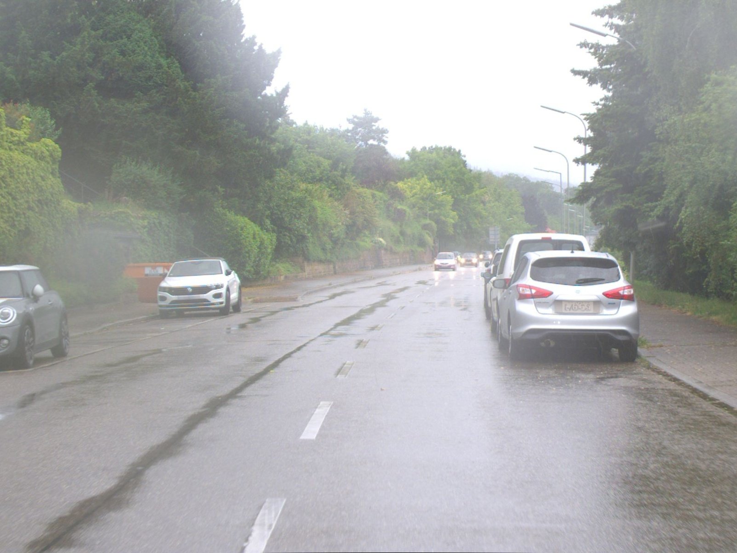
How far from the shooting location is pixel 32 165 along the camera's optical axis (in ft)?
138

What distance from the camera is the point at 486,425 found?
44.2 feet

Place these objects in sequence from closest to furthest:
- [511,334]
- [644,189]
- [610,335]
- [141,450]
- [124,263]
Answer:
[141,450] < [610,335] < [511,334] < [644,189] < [124,263]

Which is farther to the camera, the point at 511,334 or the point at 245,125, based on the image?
the point at 245,125

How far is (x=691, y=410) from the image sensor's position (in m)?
14.7

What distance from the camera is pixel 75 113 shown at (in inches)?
2407

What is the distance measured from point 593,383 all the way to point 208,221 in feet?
144

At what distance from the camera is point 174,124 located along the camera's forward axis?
205ft

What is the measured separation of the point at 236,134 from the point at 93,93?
5.96 metres

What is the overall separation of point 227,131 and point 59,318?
41461mm

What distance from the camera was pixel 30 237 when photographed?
36.0 m

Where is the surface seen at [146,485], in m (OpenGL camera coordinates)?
(-1.42, -1.34, -10.16)

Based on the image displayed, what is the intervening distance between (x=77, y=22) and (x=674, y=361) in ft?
152

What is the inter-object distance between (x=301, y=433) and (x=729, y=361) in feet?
28.8

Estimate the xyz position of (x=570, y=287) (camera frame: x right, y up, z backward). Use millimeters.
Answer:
(2705, -150, -21083)

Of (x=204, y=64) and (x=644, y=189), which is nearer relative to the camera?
(x=644, y=189)

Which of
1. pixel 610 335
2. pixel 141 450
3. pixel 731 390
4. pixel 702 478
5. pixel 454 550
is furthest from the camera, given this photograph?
pixel 610 335

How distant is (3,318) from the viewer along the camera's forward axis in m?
21.0

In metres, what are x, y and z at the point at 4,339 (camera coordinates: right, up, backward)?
(-4.82, -0.83, -20.96)

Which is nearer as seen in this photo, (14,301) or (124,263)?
(14,301)

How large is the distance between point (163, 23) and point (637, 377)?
48734 mm

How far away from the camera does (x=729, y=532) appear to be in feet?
27.5

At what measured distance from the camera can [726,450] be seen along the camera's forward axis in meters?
11.9
